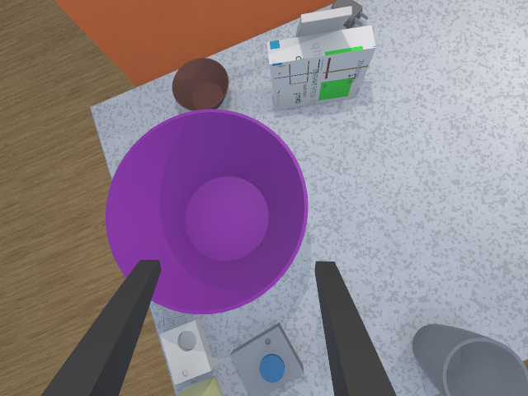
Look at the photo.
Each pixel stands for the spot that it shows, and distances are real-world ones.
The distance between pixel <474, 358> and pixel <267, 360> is 24.9cm.
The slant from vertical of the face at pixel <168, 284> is 22°.
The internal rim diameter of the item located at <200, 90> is 8.4cm.
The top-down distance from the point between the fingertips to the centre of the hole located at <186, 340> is 16.6cm.
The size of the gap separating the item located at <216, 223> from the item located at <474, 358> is 17.6cm.
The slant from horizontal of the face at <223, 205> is 0°.
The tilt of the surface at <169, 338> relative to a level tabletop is 0°.
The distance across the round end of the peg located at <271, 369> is 3.1cm.
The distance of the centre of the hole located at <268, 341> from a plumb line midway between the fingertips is 10.9cm.
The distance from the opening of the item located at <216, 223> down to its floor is 11.5cm.
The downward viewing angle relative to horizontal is 78°.
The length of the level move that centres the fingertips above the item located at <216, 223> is 9.6cm.
